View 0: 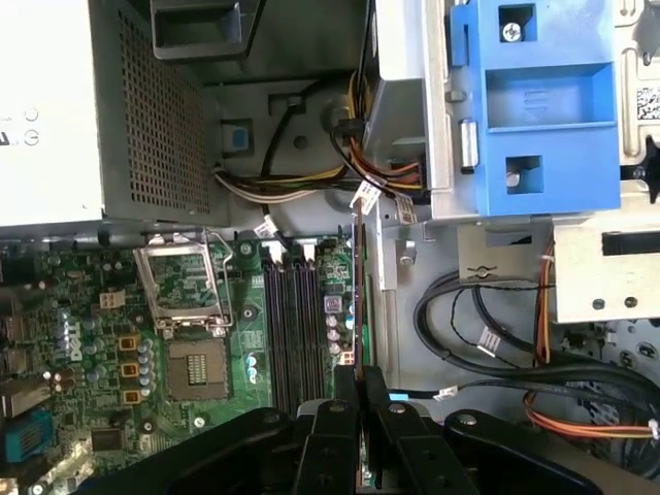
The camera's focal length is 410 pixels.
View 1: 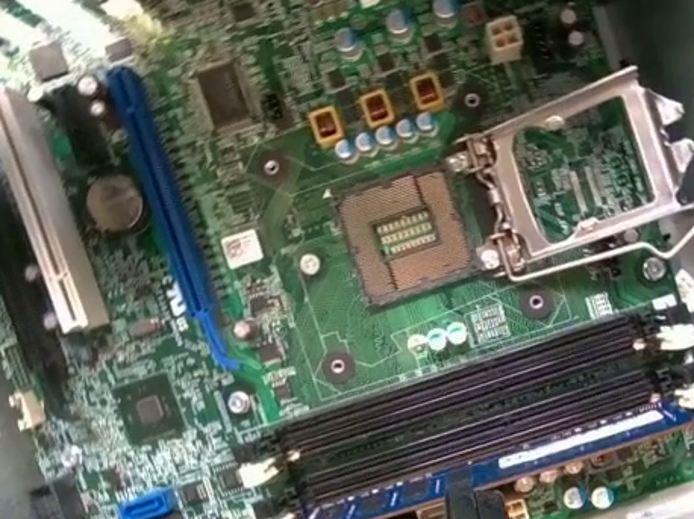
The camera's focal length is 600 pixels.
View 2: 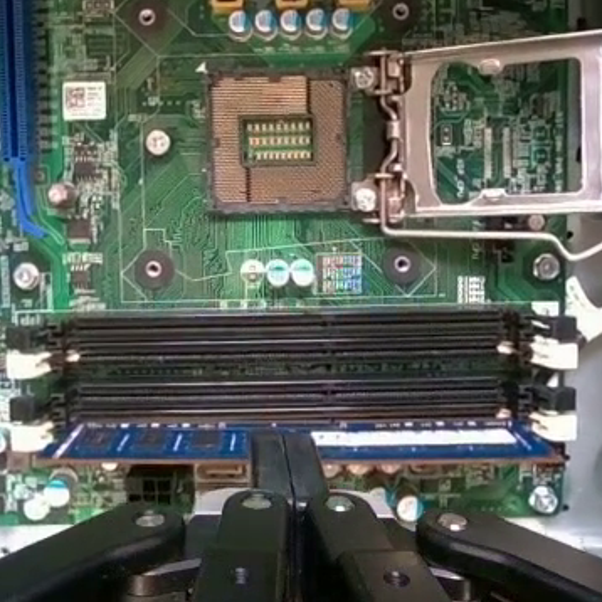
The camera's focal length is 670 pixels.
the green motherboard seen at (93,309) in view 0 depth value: 11 inches
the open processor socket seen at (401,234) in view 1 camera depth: 8 inches
